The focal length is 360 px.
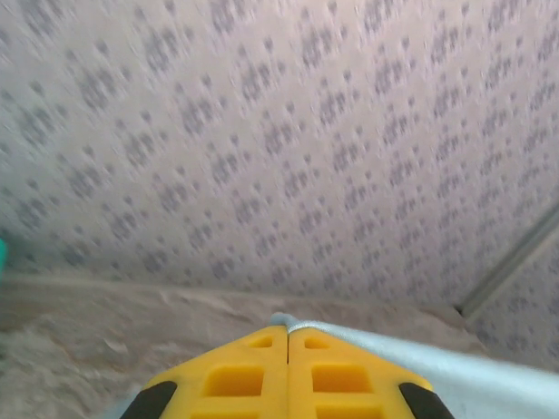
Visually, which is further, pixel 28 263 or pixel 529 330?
pixel 529 330

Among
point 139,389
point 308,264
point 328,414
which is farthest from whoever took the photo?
point 308,264

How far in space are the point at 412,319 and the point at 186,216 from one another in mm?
545

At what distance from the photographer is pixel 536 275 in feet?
2.570

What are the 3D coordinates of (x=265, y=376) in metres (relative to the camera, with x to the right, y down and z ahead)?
(-0.003, 0.031, 0.066)

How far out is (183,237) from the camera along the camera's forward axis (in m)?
0.566

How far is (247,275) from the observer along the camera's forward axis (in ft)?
2.146

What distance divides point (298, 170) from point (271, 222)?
10.3 cm

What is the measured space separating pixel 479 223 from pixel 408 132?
0.321 metres

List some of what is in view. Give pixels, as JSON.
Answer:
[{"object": "t-shirt", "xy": [423, 357]}]

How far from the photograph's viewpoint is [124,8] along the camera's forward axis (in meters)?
0.371

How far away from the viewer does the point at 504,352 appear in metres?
0.819

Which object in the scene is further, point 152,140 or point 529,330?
point 529,330

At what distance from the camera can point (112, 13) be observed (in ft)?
1.216

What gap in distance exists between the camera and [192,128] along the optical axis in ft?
1.527

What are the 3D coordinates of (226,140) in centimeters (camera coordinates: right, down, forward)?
(-7.2, -9.5, 48.7)

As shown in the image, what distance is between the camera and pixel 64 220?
49.8cm

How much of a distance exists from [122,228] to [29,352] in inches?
7.52
